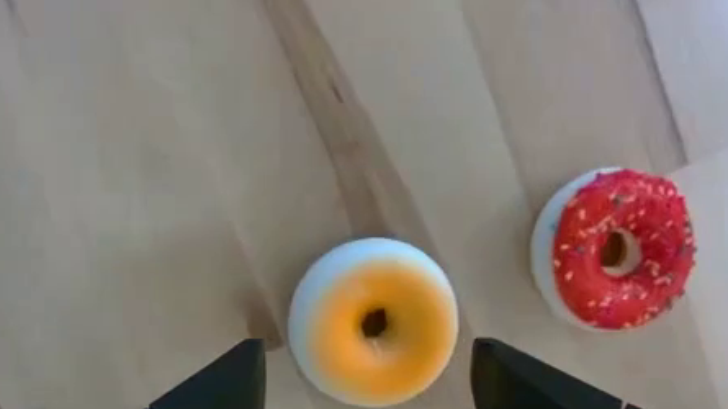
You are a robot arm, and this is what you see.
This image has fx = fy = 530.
> Along the viewing direction, how far away is the tiny orange donut at 372,319? In inches, please. Leave out the unit.
6
> Along the viewing direction, how far away is the tiny red donut at 614,249? In inches, please. Leave out the unit.
6
> What's the sideways correction so the jaws line up with the tiny red donut at 614,249? In inches, please.
right: 3
